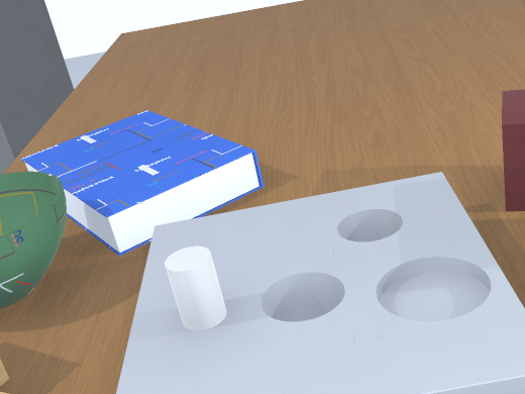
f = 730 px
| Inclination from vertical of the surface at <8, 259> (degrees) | 16 |
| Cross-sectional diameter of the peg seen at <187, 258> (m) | 0.021 |
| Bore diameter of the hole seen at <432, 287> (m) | 0.052 |
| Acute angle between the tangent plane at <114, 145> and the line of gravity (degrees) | 90 |
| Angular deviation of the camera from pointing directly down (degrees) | 65 |
